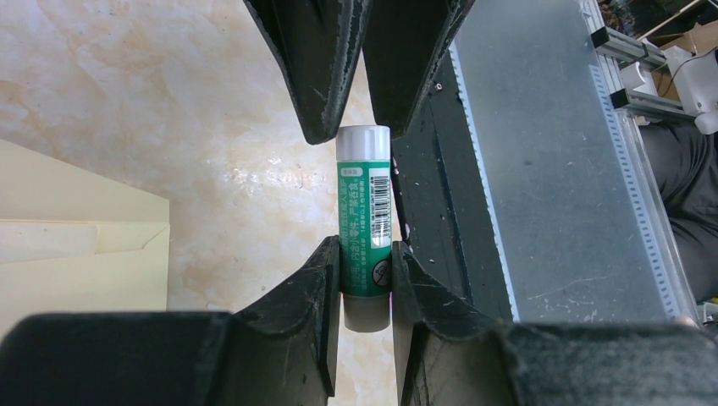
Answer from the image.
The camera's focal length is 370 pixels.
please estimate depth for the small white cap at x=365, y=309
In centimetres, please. Approximately 13 cm
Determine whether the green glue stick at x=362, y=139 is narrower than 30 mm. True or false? True
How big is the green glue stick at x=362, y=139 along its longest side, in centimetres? Approximately 7 cm
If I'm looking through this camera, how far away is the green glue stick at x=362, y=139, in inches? Approximately 5 in
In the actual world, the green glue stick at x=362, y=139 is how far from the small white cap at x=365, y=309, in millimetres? Approximately 59 mm
